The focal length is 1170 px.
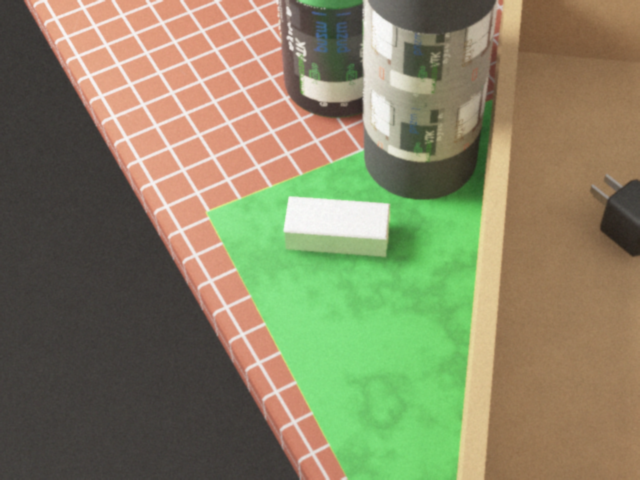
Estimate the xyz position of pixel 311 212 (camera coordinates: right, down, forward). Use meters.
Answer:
(-0.005, -0.017, 0.730)

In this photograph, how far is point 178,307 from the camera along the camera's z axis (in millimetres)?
1557

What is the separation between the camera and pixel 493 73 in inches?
32.40

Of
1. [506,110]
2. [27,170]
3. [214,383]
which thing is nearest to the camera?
[506,110]

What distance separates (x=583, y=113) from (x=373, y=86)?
0.577 ft

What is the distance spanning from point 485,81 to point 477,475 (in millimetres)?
248

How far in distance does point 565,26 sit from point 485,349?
0.293 m

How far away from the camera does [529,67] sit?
0.820 metres

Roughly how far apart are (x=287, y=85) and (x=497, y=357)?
0.245 meters

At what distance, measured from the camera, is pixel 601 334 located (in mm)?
695

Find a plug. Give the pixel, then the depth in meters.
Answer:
[621, 214], 0.706 meters

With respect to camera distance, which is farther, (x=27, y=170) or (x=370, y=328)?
(x=27, y=170)

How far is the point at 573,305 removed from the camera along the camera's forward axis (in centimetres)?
70.7

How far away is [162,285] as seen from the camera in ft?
5.177

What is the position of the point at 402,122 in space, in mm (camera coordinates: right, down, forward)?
(49, -70, 701)

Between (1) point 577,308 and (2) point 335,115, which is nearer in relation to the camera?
(1) point 577,308

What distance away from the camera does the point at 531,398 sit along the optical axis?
0.672 metres

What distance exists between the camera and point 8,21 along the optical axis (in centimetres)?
187.8
